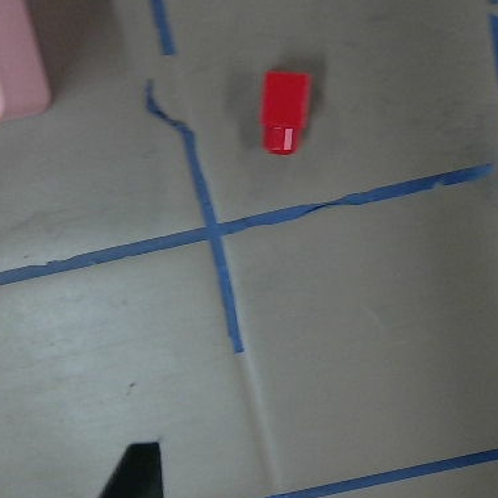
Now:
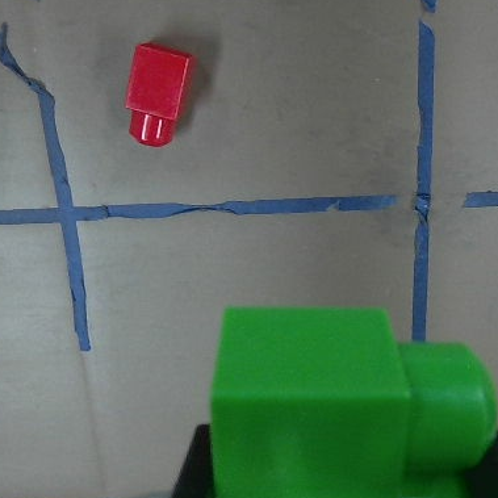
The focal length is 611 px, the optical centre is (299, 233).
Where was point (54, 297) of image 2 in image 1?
[209, 307]
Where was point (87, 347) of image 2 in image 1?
[240, 349]
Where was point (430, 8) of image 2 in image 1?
[495, 1]
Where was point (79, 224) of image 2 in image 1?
[224, 237]
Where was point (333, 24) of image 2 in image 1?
[415, 29]
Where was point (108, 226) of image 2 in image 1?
[249, 235]
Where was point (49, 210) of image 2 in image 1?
[197, 231]
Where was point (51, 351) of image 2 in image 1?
[211, 358]
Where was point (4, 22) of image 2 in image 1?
[149, 79]
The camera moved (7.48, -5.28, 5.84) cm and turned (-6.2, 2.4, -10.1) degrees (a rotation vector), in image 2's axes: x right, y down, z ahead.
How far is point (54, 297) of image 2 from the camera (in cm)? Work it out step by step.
Match in image 1: (209, 307)
Lens distortion: small
Without the rotation = (209, 307) rotated by (6.2, -2.4, 10.1) degrees = (178, 222)
Parallax in x = 178 − 54 = 124 px
Pixels from centre = 178 − 299 = -121 px
Depth = (focal length × move right − pixels from centre × move ahead) / parallax = (611 × 7.48 − (-121) × 5.84) / 124 = (4570.28 − (-706.64)) / 124 = 5276.92 / 124 = 42.6 cm
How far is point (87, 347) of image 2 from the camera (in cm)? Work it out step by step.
Match in image 1: (240, 349)
Lens distortion: small
Without the rotation = (240, 349) rotated by (6.2, -2.4, 10.1) degrees = (202, 268)
Parallax in x = 202 − 87 = 115 px
Pixels from centre = 202 − 299 = -97 px
Depth = (focal length × move right − pixels from centre × move ahead) / parallax = (611 × 7.48 − (-97) × 5.84) / 115 = (4570.28 − (-566.48)) / 115 = 5136.76 / 115 = 44.7 cm
